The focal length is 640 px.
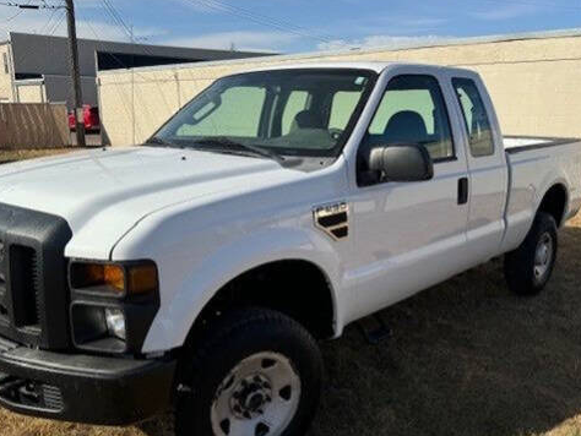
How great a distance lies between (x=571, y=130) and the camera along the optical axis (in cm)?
1110

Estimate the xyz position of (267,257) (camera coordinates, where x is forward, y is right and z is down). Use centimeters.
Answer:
(285, -10, 18)

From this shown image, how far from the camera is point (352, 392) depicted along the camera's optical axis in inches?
151

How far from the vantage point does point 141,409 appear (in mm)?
2489

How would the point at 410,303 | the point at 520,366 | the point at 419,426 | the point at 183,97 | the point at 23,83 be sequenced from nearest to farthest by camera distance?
1. the point at 419,426
2. the point at 520,366
3. the point at 410,303
4. the point at 183,97
5. the point at 23,83

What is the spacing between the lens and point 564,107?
36.3 ft

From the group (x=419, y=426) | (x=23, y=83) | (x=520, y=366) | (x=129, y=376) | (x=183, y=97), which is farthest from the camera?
(x=23, y=83)

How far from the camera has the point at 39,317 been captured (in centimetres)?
253

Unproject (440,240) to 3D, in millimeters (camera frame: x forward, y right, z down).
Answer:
(4101, 966, 146)

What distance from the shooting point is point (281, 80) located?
13.8ft

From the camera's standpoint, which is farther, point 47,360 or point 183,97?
point 183,97

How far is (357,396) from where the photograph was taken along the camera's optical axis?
3779 mm

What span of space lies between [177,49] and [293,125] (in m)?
43.2

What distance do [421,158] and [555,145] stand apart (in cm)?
302

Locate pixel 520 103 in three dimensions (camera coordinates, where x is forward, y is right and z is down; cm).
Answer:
(1157, 414, -206)

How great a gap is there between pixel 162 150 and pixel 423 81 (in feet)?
5.72

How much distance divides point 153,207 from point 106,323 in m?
0.50

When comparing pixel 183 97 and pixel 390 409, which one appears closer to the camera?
pixel 390 409

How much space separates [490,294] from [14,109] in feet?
71.6

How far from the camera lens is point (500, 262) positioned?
6807 mm

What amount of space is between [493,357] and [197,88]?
625 inches

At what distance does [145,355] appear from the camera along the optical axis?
98.1 inches

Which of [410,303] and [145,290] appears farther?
[410,303]
